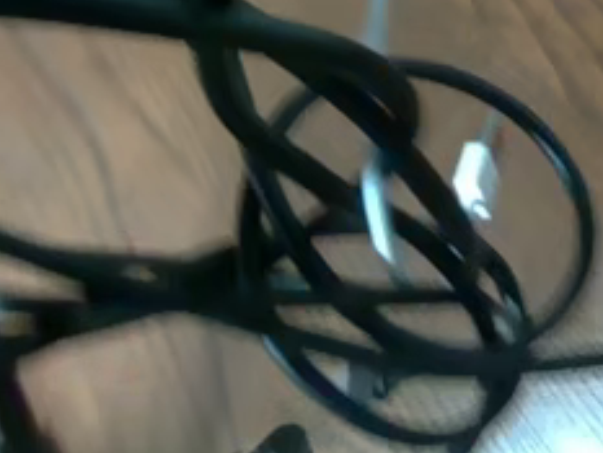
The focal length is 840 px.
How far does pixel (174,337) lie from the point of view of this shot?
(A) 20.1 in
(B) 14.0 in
A
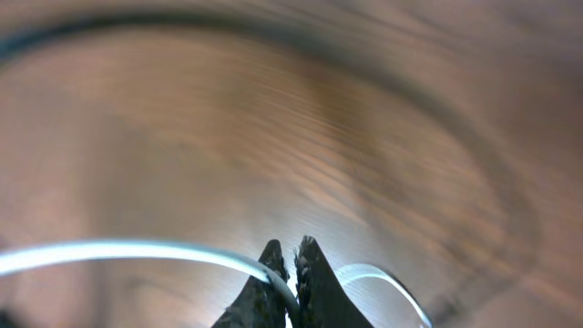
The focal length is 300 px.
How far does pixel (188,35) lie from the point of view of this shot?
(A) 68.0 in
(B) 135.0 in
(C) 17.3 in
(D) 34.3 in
C
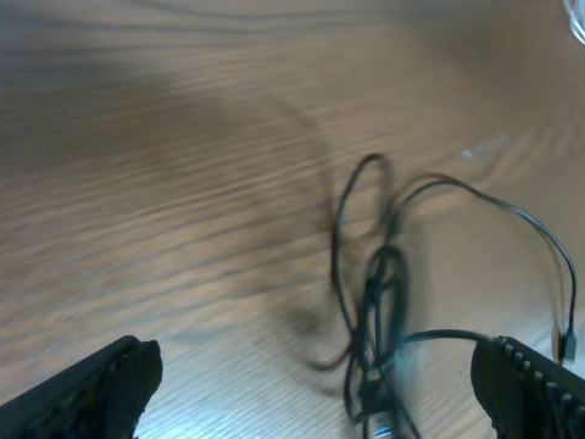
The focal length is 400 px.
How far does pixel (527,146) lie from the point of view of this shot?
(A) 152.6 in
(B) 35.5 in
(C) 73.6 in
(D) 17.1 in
D
